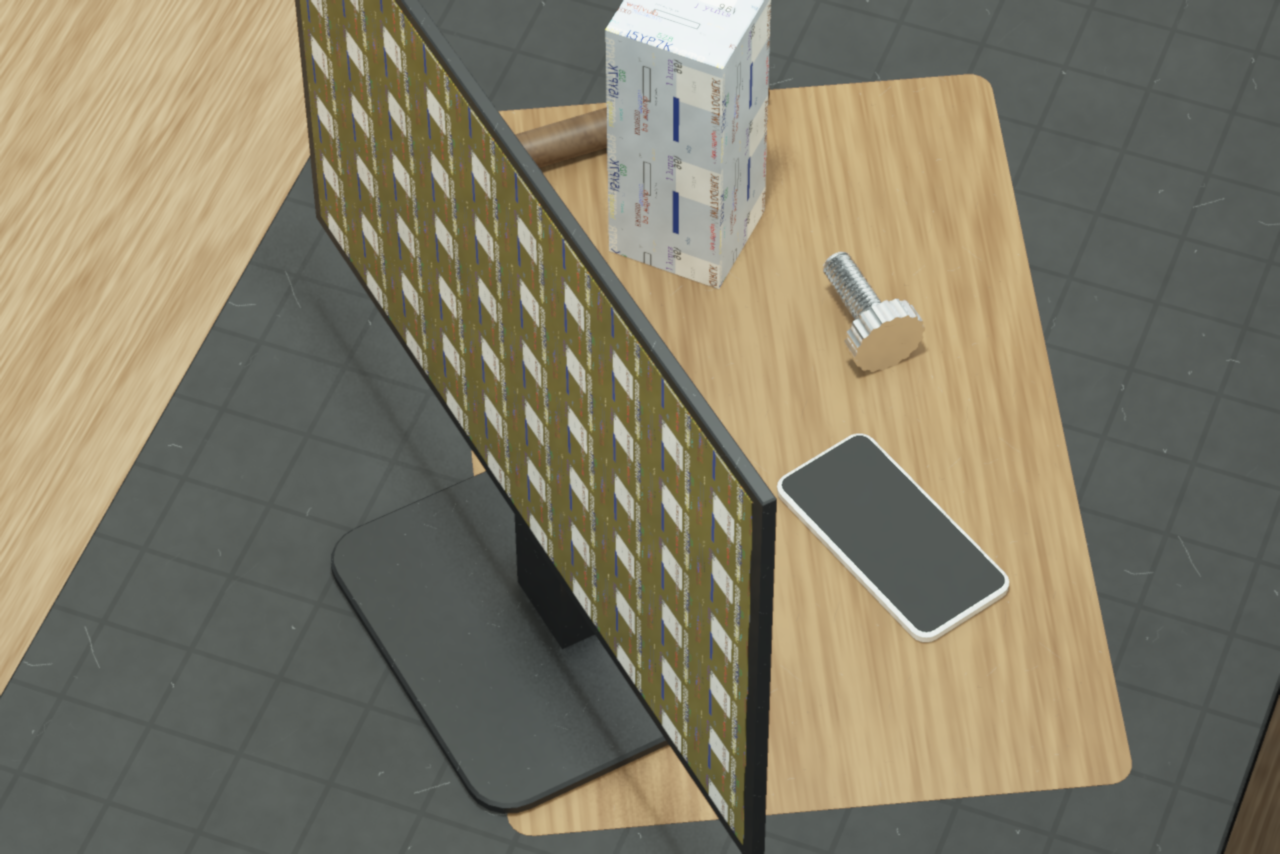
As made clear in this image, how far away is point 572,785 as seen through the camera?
239.0cm

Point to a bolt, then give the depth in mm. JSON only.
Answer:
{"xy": [875, 319], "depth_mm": 2547}

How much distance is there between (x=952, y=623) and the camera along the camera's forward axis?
8.059 ft

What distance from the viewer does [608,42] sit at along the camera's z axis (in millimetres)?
2488

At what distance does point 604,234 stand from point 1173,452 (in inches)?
15.08

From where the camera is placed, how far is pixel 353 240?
8.071 feet

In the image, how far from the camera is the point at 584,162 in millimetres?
2685

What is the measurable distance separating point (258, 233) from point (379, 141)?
4.046 feet

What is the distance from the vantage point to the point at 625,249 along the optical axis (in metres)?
2.63

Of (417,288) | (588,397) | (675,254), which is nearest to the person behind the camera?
(588,397)

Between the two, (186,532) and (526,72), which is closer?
(186,532)

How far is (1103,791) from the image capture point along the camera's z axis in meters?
2.39

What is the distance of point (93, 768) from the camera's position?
7.894ft

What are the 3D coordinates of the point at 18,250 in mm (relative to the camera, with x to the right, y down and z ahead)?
(-519, -147, 3538)

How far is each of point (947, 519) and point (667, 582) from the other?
371 mm

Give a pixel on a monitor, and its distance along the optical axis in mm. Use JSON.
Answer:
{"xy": [556, 441], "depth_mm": 2249}

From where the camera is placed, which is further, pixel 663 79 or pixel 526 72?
pixel 526 72

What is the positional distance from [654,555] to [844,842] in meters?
0.28

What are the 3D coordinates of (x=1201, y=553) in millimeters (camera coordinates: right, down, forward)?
(330, 74, 2495)
